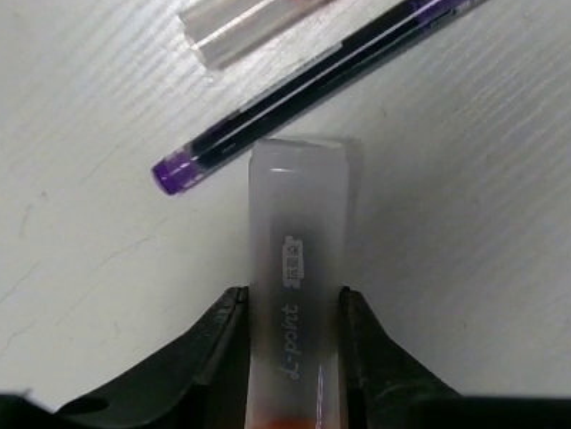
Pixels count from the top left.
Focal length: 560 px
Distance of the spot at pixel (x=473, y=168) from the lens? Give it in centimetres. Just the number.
14.7
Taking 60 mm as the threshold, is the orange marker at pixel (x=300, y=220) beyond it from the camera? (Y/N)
Y.
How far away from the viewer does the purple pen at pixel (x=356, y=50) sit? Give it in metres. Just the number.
0.137
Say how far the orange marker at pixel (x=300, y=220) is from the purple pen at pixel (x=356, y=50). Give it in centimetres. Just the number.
4.4
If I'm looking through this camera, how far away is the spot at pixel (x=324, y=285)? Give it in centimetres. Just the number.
13.6
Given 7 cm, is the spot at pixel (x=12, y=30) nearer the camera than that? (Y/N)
N.
